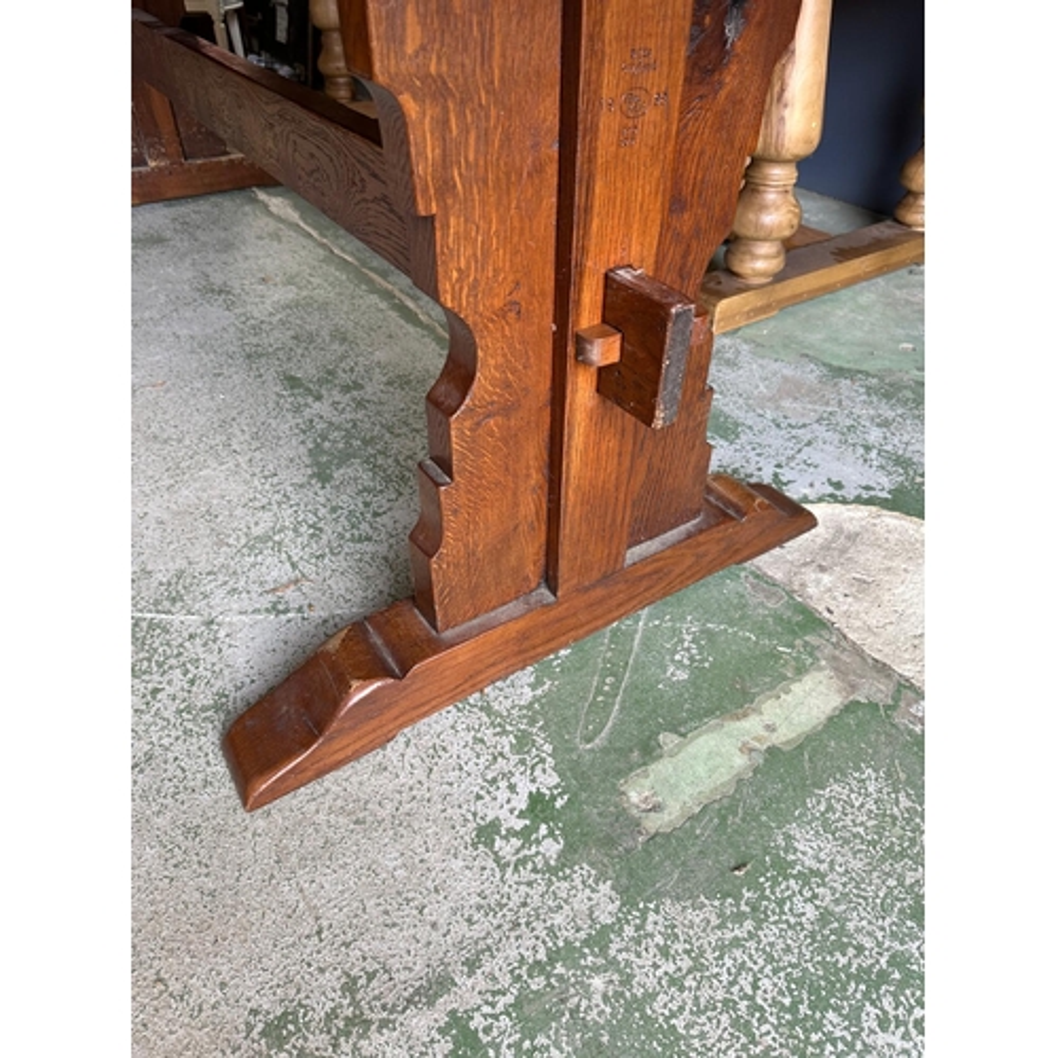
The spot at pixel x=726, y=540 is how far from the camera? I need it in centimeters. Answer: Roughly 154 cm.
What's the distance from my viewpoint to the sledge foot of table base at x=475, y=652? I need it in centimeters. Answer: Roughly 135 cm.
Between the spot at pixel x=455, y=53 and the spot at pixel x=536, y=388, what's closest to the camera? Answer: The spot at pixel x=455, y=53.
The spot at pixel x=284, y=817: less than 84 cm from camera? Answer: No.
what's the real distance the sledge foot of table base at x=475, y=652 to the spot at pixel x=536, y=388
I need it in centimeters. Answer: Roughly 30 cm.
